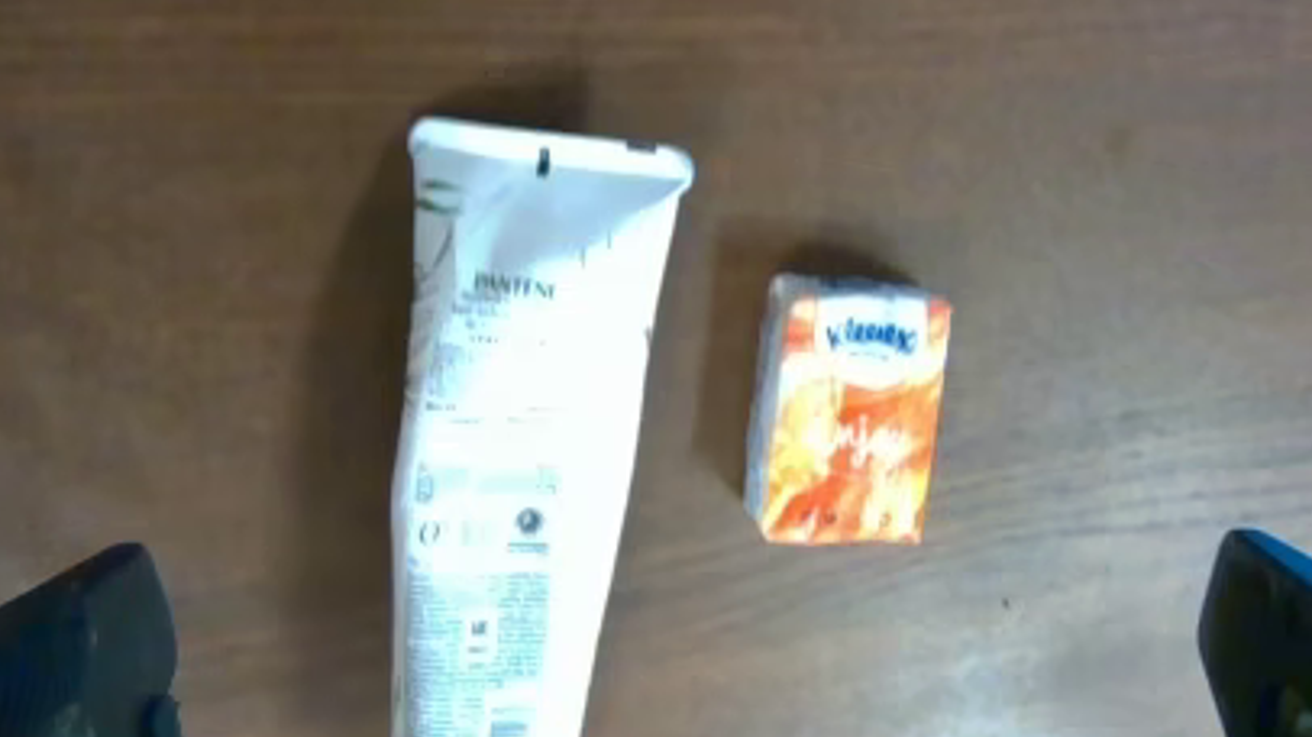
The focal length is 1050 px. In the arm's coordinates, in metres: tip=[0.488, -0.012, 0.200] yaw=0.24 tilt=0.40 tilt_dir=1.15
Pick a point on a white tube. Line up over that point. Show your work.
White tube: pixel (544, 205)
Spot straight below the gripper: (513, 262)
Gap right in the image ≈ 0.009 m
Gap up in the image ≈ 0.014 m
Image right, in the arm's axes = (cos(yaw), sin(yaw)) = (cos(0.24), sin(0.24)) = (0.971, 0.238)
Image up, in the arm's axes = (-sin(yaw), cos(yaw)) = (-0.238, 0.971)
Move = gap right × image right + gap up × image up = 0.009 × (0.971, 0.238) + 0.014 × (-0.238, 0.971) = (0.005, 0.016) m
Goal = tip + move = (0.488, -0.012) + (0.005, 0.016) = (0.493, 0.004) m
Distance to move = √(0.005² + 0.016²) = 0.017 m
Already lined up (within 0.02 m)? 0.017 < 0.02, so yes
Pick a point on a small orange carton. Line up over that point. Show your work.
Small orange carton: pixel (854, 331)
Spot straight below the gripper: (513, 262)
Gap right in the image ≈ 0.096 m
Gap up in the image ≈ -0.025 m
Image right, in the arm's axes = (cos(yaw), sin(yaw)) = (cos(0.24), sin(0.24)) = (0.971, 0.238)
Image up, in the arm's axes = (-sin(yaw), cos(yaw)) = (-0.238, 0.971)
Move = gap right × image right + gap up × image up = 0.096 × (0.971, 0.238) + (-0.025) × (-0.238, 0.971) = (0.099, -0.001) m
Goal = tip + move = (0.488, -0.012) + (0.099, -0.001) = (0.587, -0.013) m
Distance to move = √(0.099² + (-0.001)²) = 0.099 m
Already lined up (within 0.02 m)? 0.099 ≥ 0.02, so no
